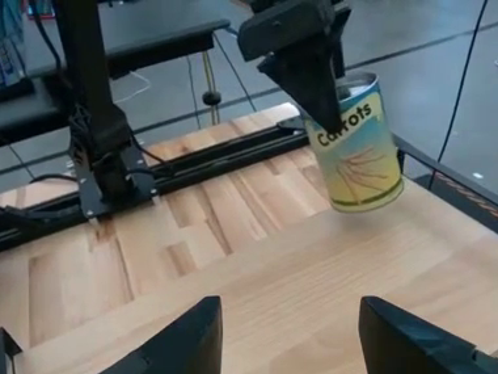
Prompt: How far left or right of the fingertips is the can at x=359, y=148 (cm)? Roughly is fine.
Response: 7 to the right

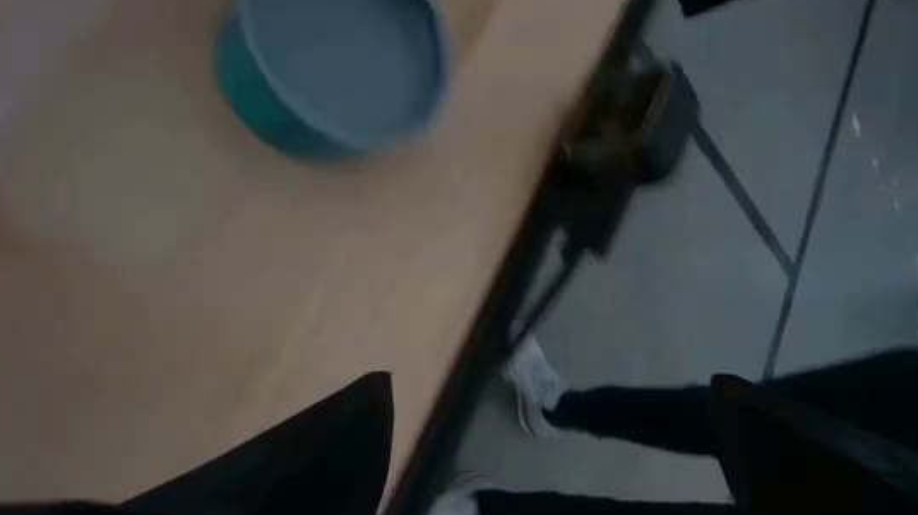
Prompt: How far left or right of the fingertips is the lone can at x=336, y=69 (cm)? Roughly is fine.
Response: 6 to the left

